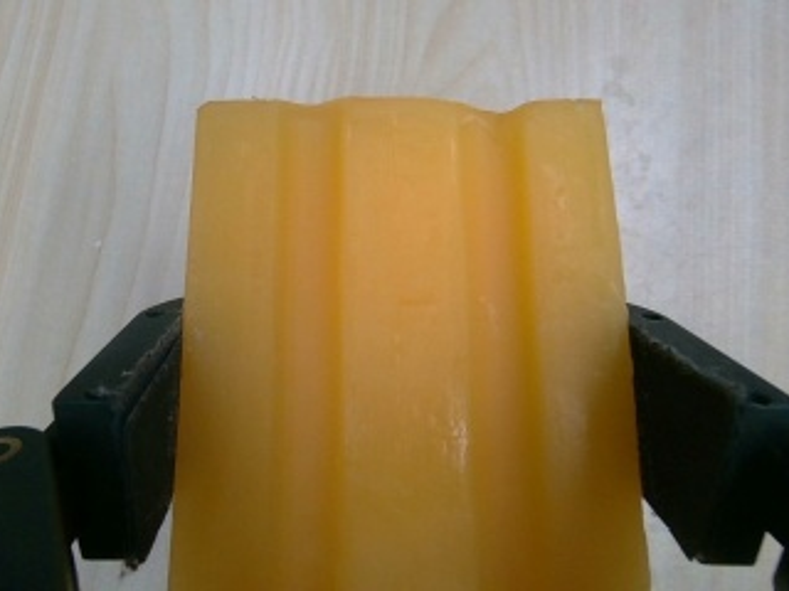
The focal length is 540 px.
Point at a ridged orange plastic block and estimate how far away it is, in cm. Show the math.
Position in the image: (408, 449)
Edges: (186, 344), (627, 344)
Span in the image = 627 - 186 = 441 px
True span ~ 6.6 cm
Depth = focal length * true span / span in the image = 540 * 6.6 / 441 = 8.1 cm
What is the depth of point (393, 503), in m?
0.074
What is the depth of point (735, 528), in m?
0.069
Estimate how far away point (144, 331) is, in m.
0.082
